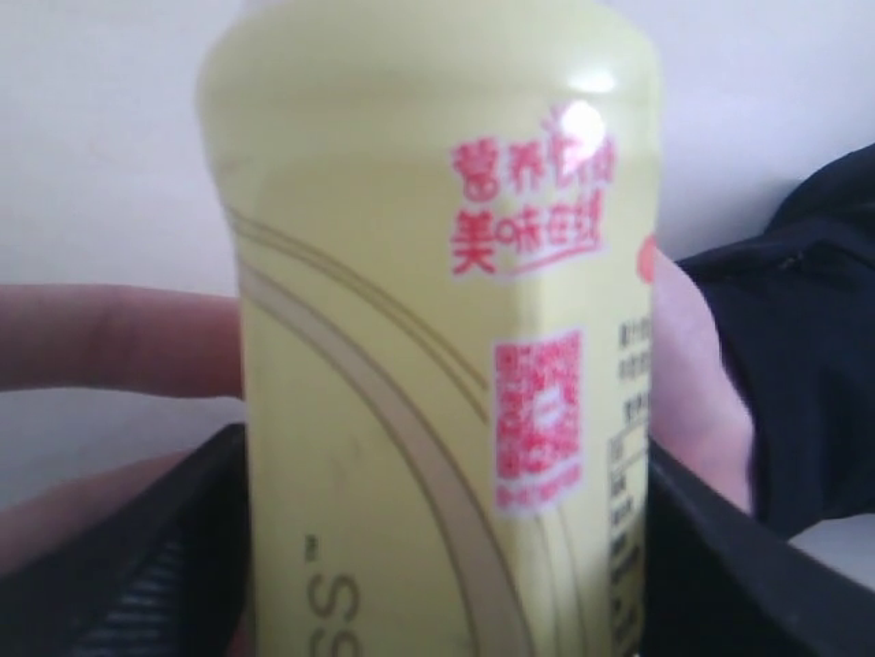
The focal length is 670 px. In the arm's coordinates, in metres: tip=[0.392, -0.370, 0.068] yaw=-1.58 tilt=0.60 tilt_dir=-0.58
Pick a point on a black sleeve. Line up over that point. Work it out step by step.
Black sleeve: at (790, 290)
Spot straight below the gripper: (444, 477)
Gap right in the image ≈ 0.110 m
Gap up in the image ≈ 0.043 m
Image right, in the arm's axes = (cos(yaw), sin(yaw)) = (cos(-1.58), sin(-1.58)) = (-0.009, -1.000)
Image up, in the arm's axes = (-sin(yaw), cos(yaw)) = (1.000, -0.009)
Move = gap right × image right + gap up × image up = 0.110 × (-0.009, -1.000) + 0.043 × (1.000, -0.009) = (0.042, -0.110) m
Target = tip + move = (0.392, -0.370) + (0.042, -0.110) = (0.434, -0.480) m
Distance to move = √(0.042² + (-0.110)²) = 0.118 m
Already lined up (within 0.02 m)? 0.118 ≥ 0.02, so no
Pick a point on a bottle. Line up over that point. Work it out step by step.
Bottle: at (435, 171)
Spot straight below the gripper: (444, 477)
Gap right in the image ≈ -0.020 m
Gap up in the image ≈ 0.039 m
Image right, in the arm's axes = (cos(yaw), sin(yaw)) = (cos(-1.58), sin(-1.58)) = (-0.009, -1.000)
Image up, in the arm's axes = (-sin(yaw), cos(yaw)) = (1.000, -0.009)
Move = gap right × image right + gap up × image up = -0.020 × (-0.009, -1.000) + 0.039 × (1.000, -0.009) = (0.039, 0.020) m
Target = tip + move = (0.392, -0.370) + (0.039, 0.020) = (0.431, -0.350) m
Distance to move = √(0.039² + 0.020²) = 0.044 m
Already lined up (within 0.02 m)? 0.044 ≥ 0.02, so no
